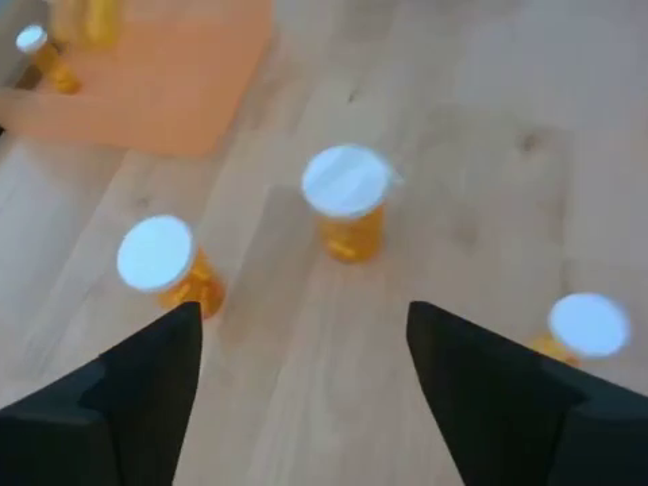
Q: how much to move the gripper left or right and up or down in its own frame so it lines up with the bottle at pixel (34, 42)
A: 8.5 in left / 3.7 in up.
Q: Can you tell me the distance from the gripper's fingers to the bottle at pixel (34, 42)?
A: Approx. 15.6 in.
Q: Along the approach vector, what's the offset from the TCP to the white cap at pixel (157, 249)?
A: Approx. 5.0 in.
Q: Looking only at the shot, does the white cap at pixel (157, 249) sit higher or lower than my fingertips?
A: Higher.
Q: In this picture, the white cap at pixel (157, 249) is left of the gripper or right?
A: Left.
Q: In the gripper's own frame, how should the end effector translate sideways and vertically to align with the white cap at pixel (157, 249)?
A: 2.8 in left / 1.1 in down.
